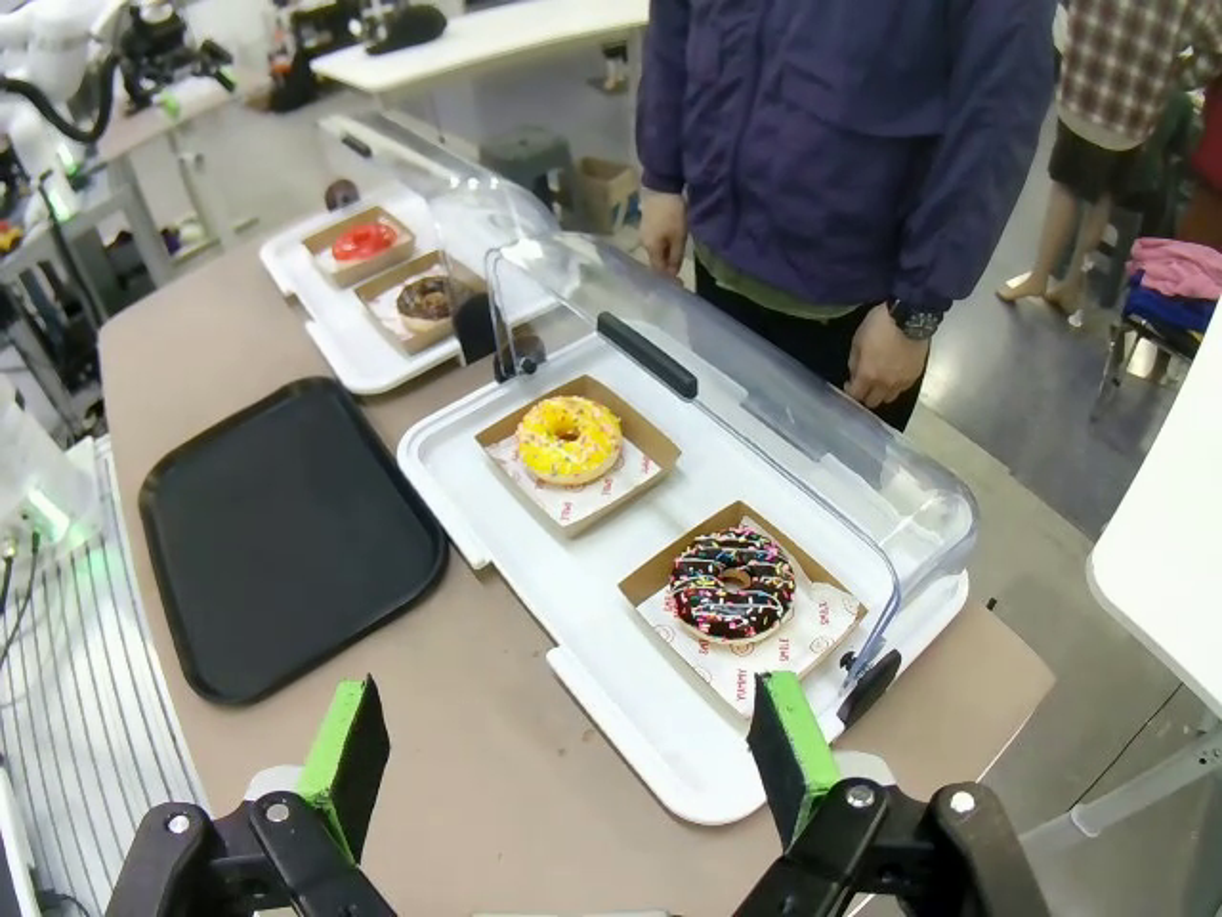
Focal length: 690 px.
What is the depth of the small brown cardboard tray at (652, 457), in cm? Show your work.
Physical size ≈ 13.1 cm
Edges: (518, 492), (637, 412)
Size in pixels = √((637 − 518)² + (492 − 412)²) = 143 px
Distance = focal length × physical size / size in pixels = 690 × 13.1 / 143 = 63.2 cm
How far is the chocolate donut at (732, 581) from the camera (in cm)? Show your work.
Physical size ≈ 9.1 cm
Edges: (671, 584), (795, 584)
Size in pixels = 795 − 671 = 124 px
Distance = focal length × physical size / size in pixels = 690 × 9.1 / 124 = 50.6 cm
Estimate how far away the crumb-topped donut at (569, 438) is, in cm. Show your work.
Physical size ≈ 9.0 cm
Edges: (518, 441), (621, 441)
Size in pixels = 621 − 518 = 103 px
Distance = focal length × physical size / size in pixels = 690 × 9.0 / 103 = 60.3 cm
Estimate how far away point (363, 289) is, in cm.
82.1
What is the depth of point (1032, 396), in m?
1.797
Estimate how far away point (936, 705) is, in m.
0.455
